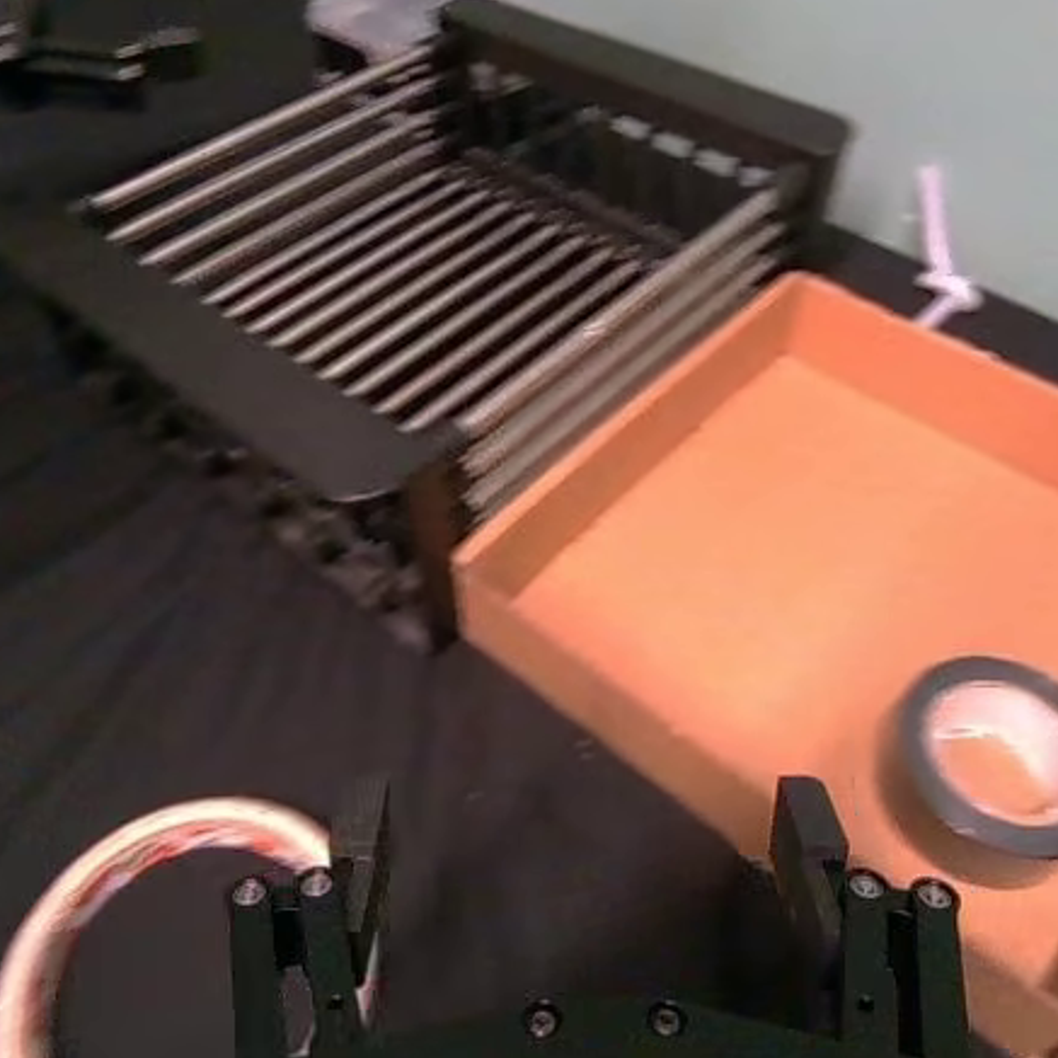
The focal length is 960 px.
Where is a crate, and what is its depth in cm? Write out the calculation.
Location: (369, 301)
Endpoints: (186, 451), (593, 36)
Size in the image = sqrt((593 - 186)^2 + (451 - 36)^2) = 581 px
True size ≈ 24.9 cm
Depth = focal length * true size / size in the image = 960 * 24.9 / 581 = 41.1 cm
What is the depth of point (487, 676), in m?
0.308
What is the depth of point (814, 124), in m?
0.368
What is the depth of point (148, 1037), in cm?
23.9
